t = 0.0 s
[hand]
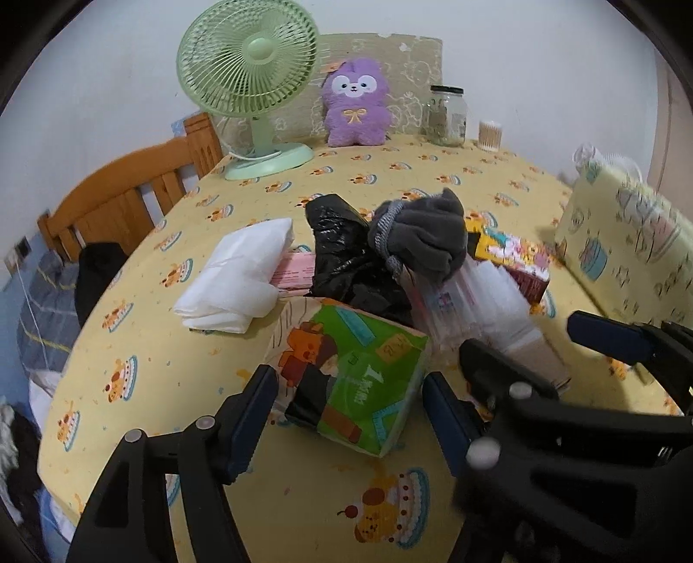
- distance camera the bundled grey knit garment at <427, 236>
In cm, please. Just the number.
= 13.1
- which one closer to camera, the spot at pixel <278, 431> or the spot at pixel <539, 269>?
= spot at pixel <278, 431>
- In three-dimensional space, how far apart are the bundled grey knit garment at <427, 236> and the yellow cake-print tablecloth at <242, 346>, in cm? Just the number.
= 12.2
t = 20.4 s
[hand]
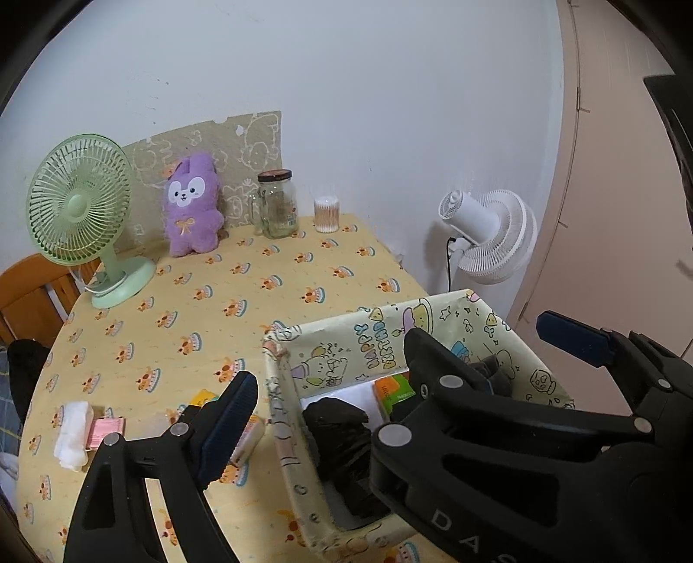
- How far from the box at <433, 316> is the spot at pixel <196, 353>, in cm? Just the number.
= 27.7
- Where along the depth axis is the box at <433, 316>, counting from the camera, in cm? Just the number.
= 23.1
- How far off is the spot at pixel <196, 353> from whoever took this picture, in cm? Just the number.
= 29.1
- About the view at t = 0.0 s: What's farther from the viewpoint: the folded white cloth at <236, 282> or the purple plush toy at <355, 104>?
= purple plush toy
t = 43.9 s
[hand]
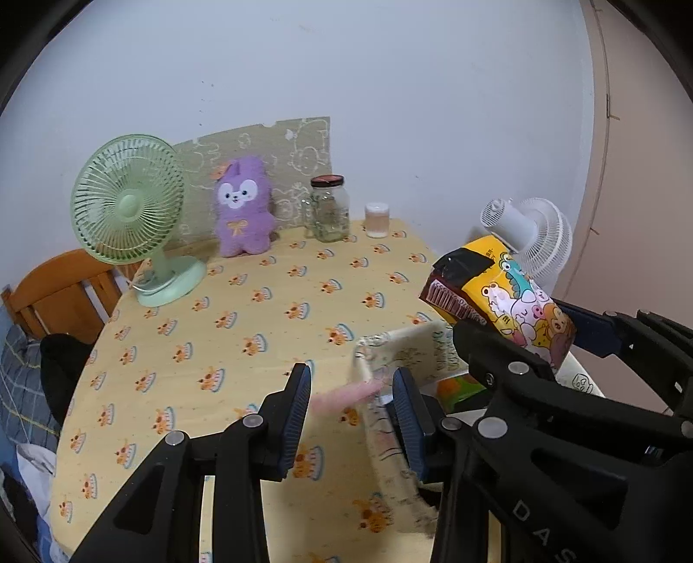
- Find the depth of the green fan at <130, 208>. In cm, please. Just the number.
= 27.6
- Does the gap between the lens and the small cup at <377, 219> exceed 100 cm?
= No.
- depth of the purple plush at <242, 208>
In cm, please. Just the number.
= 49.9
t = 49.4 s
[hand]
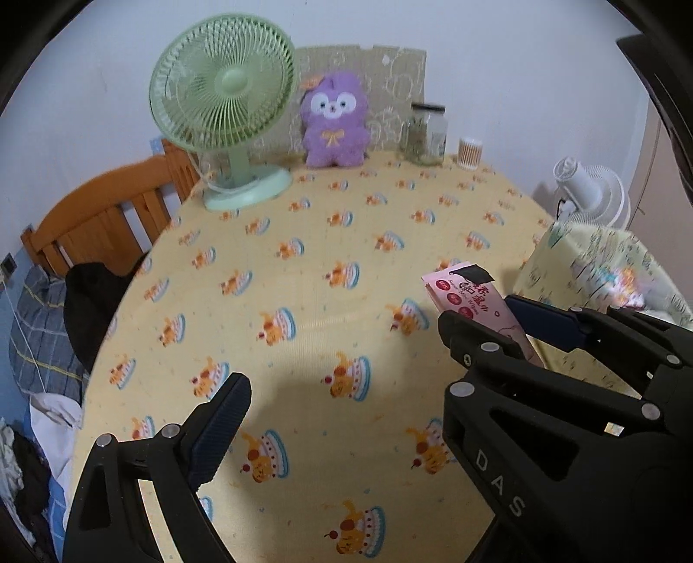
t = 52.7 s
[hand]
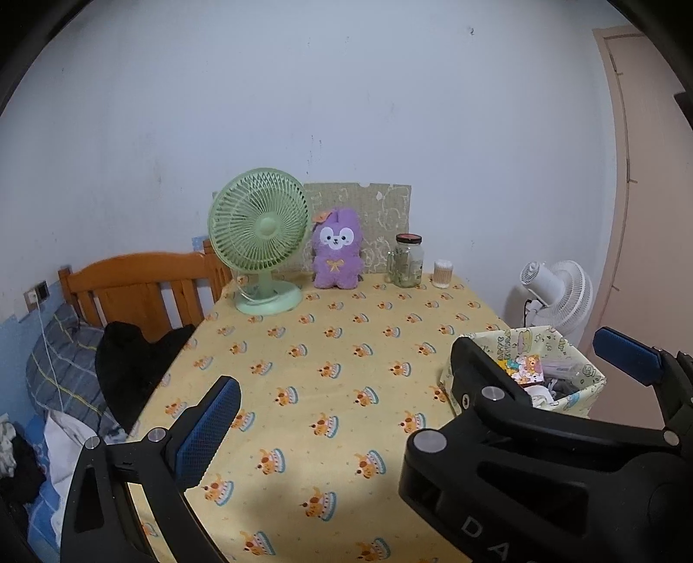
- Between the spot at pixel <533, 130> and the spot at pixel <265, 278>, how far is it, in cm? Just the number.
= 101.3
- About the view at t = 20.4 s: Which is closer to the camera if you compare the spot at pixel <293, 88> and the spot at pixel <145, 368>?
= spot at pixel <145, 368>
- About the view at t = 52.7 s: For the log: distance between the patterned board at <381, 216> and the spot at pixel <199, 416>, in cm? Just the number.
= 75.0
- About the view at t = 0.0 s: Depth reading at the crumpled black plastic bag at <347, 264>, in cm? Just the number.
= 15.0
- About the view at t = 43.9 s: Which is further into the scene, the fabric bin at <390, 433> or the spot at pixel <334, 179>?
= spot at pixel <334, 179>
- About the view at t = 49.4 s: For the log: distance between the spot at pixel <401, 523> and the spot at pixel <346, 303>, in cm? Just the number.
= 19.0
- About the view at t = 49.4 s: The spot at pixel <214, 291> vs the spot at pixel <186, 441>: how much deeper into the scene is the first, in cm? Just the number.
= 20.2
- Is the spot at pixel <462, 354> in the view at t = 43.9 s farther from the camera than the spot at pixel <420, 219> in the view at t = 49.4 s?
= No.
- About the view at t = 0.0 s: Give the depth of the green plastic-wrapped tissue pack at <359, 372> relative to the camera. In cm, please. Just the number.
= 9.7
